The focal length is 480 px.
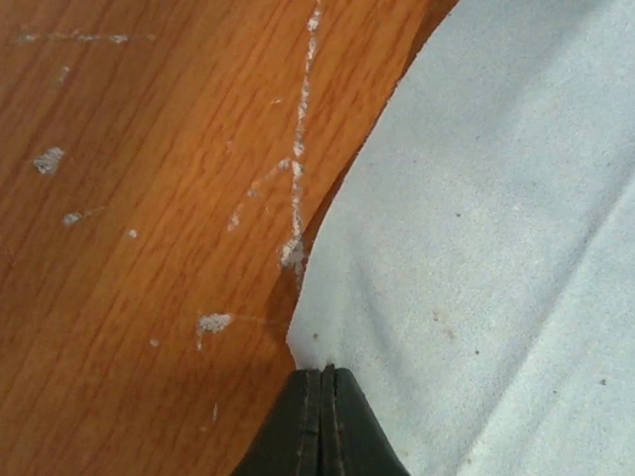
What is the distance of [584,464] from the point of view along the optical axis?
0.101 m

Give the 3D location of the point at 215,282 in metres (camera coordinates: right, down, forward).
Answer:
(-0.021, 0.009, 0.096)

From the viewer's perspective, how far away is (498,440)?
99 mm

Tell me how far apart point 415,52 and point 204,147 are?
4.7cm

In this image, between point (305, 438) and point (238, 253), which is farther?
point (238, 253)

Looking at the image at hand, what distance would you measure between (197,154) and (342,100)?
31mm

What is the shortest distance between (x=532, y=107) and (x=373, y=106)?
0.032m

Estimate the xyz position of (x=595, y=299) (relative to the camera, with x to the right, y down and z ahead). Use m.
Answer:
(0.057, 0.013, 0.098)

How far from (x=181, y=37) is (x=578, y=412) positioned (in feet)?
0.367

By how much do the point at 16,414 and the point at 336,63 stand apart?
97mm

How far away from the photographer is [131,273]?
0.095 meters

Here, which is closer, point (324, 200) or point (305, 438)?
point (305, 438)

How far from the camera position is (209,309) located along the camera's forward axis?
9.7 centimetres

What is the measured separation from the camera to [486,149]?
9.6 cm

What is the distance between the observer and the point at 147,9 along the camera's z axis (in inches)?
3.63

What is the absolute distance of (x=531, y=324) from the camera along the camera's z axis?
98 mm

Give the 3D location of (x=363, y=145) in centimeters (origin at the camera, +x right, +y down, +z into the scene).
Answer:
(0.9, -1.9, 9.6)

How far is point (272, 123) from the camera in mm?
95

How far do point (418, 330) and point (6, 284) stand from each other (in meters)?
0.084

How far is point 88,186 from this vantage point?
0.308 feet
